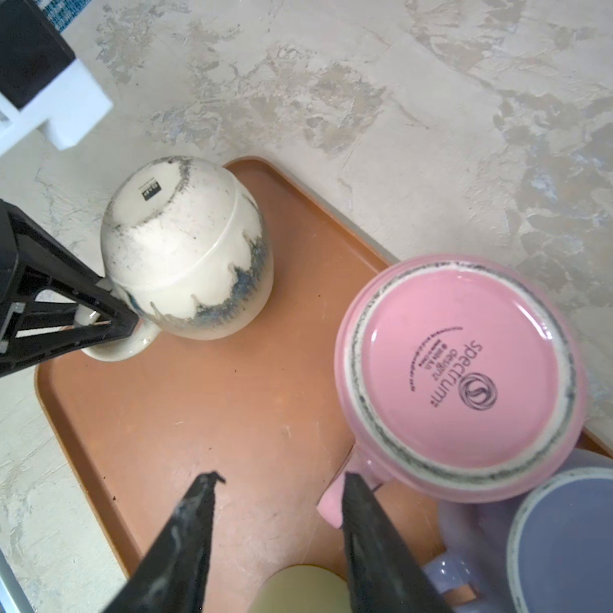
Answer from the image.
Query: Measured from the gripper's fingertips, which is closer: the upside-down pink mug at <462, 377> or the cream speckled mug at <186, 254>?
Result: upside-down pink mug
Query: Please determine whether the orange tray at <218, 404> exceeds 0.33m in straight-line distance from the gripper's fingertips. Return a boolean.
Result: False
